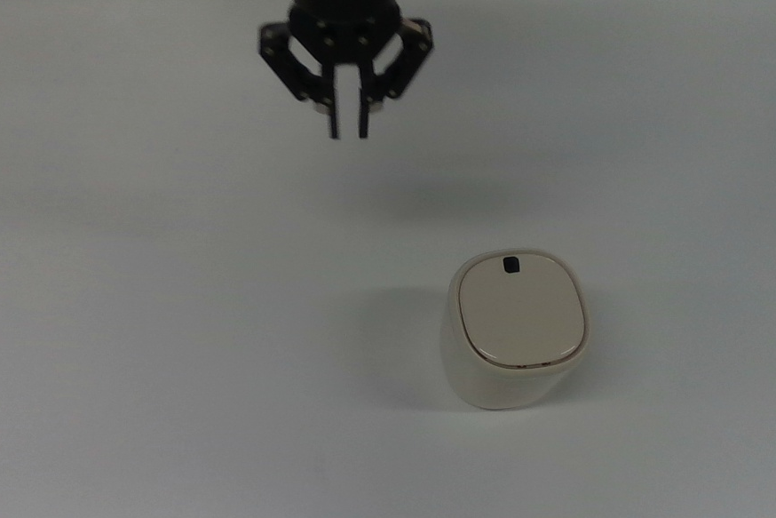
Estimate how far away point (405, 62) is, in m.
0.605
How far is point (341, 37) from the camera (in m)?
0.588
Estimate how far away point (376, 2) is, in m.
0.542
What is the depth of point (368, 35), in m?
0.582
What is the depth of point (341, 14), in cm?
54.2
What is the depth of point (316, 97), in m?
0.637
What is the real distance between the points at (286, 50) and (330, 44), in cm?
3.8
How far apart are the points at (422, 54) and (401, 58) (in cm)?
2.1
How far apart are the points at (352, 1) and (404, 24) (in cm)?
6.7
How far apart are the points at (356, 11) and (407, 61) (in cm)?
7.7
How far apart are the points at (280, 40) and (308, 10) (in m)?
0.053
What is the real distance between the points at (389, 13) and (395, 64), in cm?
6.1
